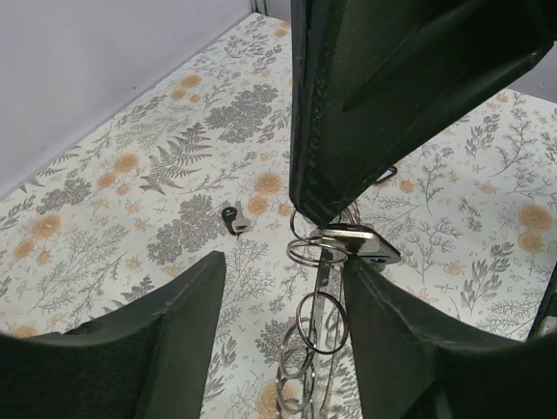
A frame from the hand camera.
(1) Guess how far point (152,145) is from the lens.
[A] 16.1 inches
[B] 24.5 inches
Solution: B
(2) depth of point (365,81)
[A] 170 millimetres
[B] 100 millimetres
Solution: B
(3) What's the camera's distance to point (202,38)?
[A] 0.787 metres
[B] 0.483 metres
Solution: A
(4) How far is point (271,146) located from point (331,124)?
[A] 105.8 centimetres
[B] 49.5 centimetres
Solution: B
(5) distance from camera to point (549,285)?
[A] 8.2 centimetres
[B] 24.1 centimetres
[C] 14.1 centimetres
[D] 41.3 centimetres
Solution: D
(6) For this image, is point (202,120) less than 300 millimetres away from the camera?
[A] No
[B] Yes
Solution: A
